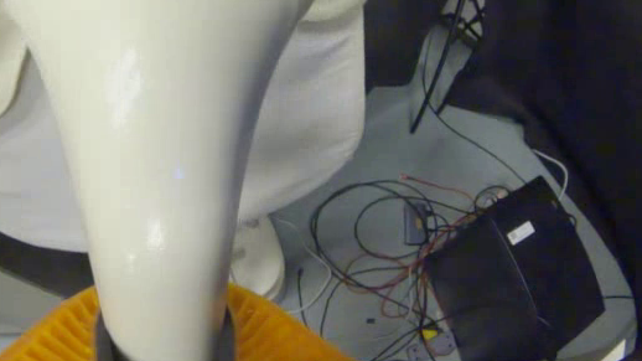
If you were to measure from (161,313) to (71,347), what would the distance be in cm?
2.9

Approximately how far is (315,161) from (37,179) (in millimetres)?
232

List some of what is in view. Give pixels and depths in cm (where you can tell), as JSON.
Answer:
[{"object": "white dress form", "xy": [321, 109], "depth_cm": 31.4}, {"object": "black box", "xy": [513, 271]}]

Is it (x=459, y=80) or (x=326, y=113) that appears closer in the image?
(x=326, y=113)

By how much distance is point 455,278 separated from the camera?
924 millimetres

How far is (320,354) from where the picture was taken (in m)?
0.103

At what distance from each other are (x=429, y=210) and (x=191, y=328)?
1143mm

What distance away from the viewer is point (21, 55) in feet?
0.559

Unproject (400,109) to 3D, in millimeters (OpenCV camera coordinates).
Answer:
(280, -256, 1345)

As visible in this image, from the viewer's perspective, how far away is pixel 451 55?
131.4cm

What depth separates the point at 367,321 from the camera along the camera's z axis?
1033 millimetres

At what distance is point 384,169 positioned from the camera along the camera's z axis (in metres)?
1.241

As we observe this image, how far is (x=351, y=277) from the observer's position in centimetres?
108.2

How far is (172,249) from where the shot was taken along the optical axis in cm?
9.3

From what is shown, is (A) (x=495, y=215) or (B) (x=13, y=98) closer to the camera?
(B) (x=13, y=98)

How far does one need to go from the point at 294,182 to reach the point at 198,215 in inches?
10.69

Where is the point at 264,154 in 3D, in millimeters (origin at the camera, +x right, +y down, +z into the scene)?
(-45, -24, 321)
